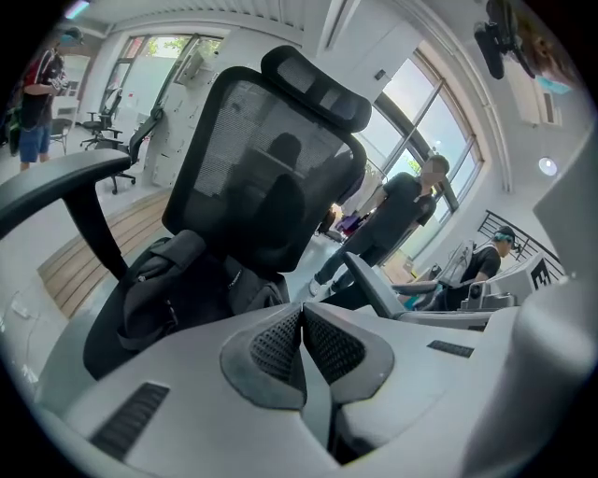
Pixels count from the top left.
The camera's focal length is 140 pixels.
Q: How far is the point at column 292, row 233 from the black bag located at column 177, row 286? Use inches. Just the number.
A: 13.6
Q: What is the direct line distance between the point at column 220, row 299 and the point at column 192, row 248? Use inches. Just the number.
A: 4.7
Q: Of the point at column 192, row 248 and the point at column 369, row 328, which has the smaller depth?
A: point at column 369, row 328
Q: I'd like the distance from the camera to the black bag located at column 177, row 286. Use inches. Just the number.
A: 8.1
